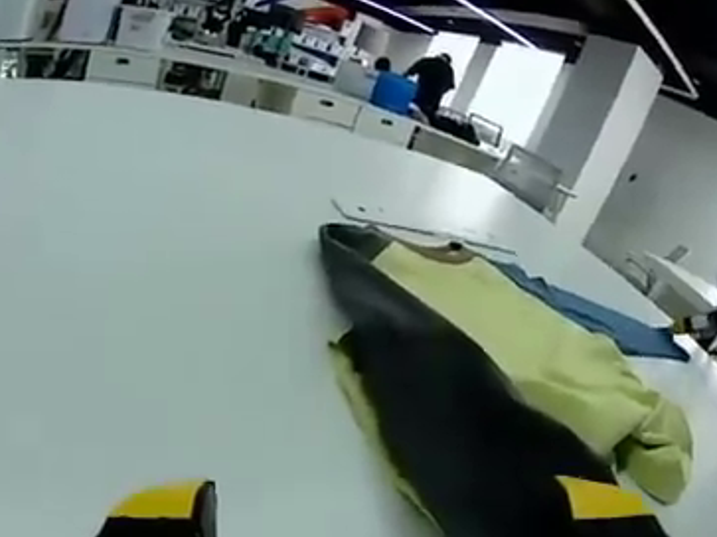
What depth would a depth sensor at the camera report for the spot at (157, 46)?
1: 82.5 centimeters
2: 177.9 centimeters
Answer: 2
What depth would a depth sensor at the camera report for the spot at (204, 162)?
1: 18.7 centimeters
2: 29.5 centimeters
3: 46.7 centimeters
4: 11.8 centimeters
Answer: 3
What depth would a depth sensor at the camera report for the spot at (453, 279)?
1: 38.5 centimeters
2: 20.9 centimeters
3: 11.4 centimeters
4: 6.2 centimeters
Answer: 1
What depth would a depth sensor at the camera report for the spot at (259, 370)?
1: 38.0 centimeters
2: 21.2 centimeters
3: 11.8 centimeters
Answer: 2
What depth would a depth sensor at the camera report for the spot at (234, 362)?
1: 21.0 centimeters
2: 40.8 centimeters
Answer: 1
